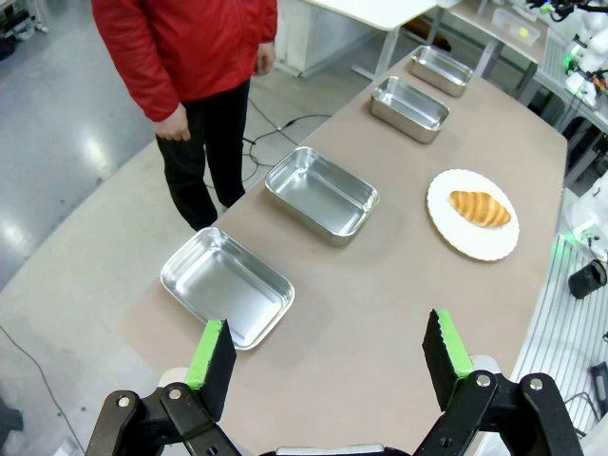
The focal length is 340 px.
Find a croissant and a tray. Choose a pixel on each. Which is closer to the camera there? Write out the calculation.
Croissant: at (476, 206), depth ~ 63.8 cm
Tray: at (214, 275), depth ~ 54.6 cm
Depths: 54.6 < 63.8
Answer: tray
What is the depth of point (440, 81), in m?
0.86
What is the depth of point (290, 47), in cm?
207.6
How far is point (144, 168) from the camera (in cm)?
175.4
